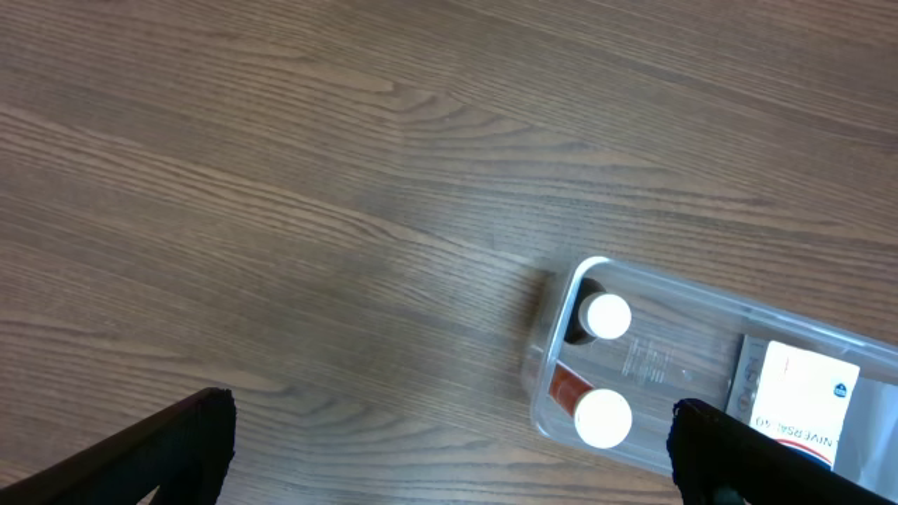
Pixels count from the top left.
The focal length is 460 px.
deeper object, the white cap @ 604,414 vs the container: the container
